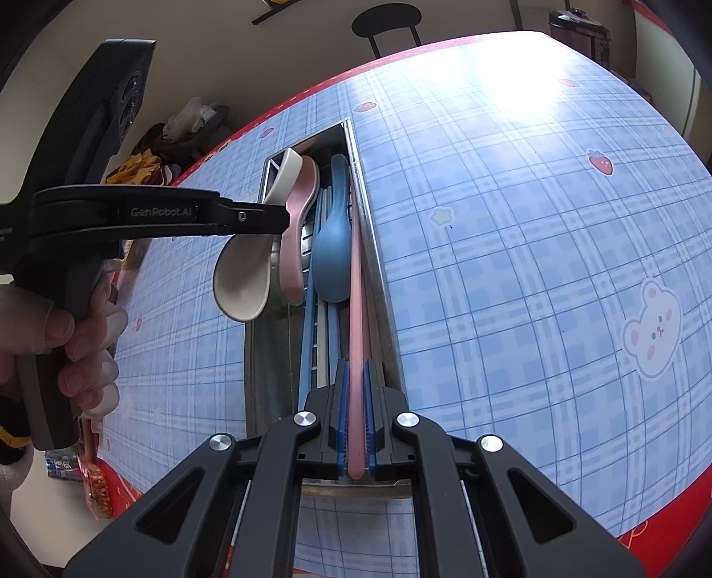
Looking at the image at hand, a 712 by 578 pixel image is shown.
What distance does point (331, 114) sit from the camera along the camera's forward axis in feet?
1.012

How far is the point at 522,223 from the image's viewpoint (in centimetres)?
15.6

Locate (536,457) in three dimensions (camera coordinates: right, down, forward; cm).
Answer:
(10.0, 8.9, 10.5)

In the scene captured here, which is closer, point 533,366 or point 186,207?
point 186,207

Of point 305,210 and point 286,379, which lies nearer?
point 286,379

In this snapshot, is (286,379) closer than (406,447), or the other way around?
(406,447)

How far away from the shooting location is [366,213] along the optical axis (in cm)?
16.1

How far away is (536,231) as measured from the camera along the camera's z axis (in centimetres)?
15.0

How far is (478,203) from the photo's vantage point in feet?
0.576

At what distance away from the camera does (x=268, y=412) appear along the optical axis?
6.11 inches

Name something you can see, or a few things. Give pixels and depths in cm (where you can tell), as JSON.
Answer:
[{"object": "blue spoon", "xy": [331, 248], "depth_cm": 18.4}, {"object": "pink spoon", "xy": [295, 231]}, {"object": "long metal tray", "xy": [381, 284], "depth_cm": 14.3}, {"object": "white spoon", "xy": [242, 284], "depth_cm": 14.7}, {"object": "black chair", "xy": [387, 17]}, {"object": "pink chopstick", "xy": [356, 289], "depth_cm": 14.8}]

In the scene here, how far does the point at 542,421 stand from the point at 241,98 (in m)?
1.344

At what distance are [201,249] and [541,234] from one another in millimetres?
365

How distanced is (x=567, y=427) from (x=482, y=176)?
184 mm

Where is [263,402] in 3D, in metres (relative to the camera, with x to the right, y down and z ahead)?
(-0.057, 0.067, 0.154)

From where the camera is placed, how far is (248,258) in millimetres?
150

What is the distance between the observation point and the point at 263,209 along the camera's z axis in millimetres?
148

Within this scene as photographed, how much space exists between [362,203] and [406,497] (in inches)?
6.44
